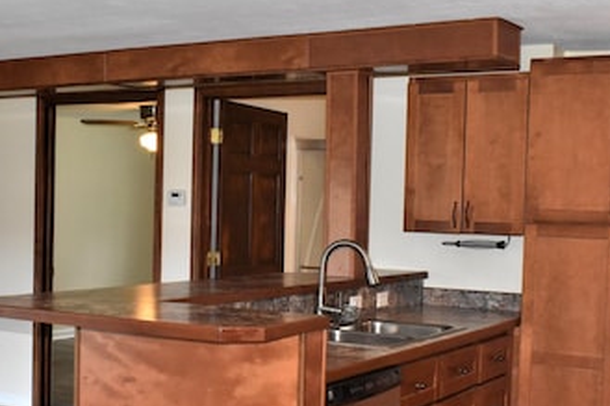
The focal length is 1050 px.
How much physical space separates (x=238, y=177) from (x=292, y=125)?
112cm

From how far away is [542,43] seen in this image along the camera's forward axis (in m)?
5.05

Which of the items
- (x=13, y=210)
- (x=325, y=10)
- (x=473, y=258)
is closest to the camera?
(x=325, y=10)

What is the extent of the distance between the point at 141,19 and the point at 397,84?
1659 millimetres

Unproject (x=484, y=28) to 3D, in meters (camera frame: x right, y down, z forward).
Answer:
(0.73, -0.71, 4.37)

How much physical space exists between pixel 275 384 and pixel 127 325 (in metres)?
0.46

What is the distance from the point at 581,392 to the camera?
477cm

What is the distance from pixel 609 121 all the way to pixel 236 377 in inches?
95.9

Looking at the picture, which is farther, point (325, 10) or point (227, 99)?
point (227, 99)

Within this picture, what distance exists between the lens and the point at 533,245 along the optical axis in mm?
4886

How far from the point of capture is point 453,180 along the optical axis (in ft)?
16.9

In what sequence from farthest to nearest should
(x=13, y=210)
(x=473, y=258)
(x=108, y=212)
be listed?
(x=108, y=212) → (x=13, y=210) → (x=473, y=258)

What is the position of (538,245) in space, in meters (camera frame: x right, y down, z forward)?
(1.06, 0.20, 4.87)

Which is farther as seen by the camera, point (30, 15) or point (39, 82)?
point (39, 82)

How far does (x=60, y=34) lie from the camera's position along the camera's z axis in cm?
485

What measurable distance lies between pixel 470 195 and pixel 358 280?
30.0 inches

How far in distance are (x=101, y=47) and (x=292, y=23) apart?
4.02 ft

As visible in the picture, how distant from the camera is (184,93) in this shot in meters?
6.27

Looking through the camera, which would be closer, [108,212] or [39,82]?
[39,82]

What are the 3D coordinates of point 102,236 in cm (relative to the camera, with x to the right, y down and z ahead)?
(-193, 32, 988)

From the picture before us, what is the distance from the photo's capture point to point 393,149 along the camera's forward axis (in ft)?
18.5

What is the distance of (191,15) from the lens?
435 centimetres

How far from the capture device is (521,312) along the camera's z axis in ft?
16.1
